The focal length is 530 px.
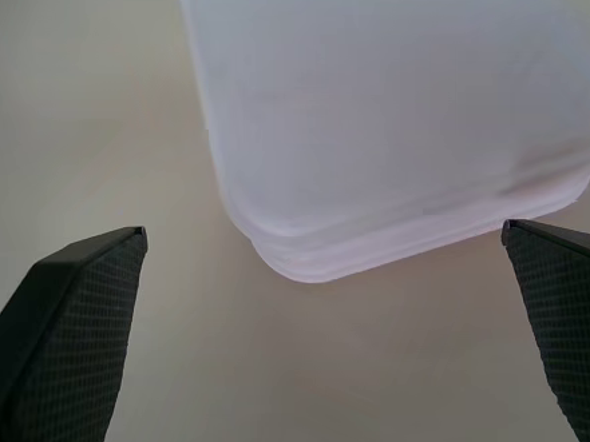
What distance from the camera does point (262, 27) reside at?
12.4 cm

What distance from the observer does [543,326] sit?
9.0 cm

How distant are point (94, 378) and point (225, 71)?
0.073 m

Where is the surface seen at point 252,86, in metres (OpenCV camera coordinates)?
(-0.010, -0.030, 0.117)

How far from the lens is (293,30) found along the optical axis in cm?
12.3

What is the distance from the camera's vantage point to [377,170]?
4.19 inches

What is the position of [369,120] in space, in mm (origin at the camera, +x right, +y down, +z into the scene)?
(16, -21, 111)

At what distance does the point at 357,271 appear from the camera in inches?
4.82

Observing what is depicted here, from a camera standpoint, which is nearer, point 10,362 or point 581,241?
point 10,362

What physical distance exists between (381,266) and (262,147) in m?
0.043

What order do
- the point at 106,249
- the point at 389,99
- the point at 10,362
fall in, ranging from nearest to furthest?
the point at 10,362
the point at 106,249
the point at 389,99

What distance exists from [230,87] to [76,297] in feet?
0.212

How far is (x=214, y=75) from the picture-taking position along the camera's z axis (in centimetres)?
12.0

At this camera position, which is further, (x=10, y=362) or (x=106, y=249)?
(x=106, y=249)

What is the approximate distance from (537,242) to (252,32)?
7.8 centimetres

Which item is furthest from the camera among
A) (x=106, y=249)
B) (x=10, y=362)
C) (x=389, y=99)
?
(x=389, y=99)

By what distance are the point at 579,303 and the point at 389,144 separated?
4.7cm

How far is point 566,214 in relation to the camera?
0.427 ft

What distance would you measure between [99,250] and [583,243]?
73mm

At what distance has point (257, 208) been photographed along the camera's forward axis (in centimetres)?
10.7

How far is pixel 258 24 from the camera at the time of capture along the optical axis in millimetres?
125

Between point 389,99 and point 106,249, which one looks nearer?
point 106,249

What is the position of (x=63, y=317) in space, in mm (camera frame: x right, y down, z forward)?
(-29, 12, 66)
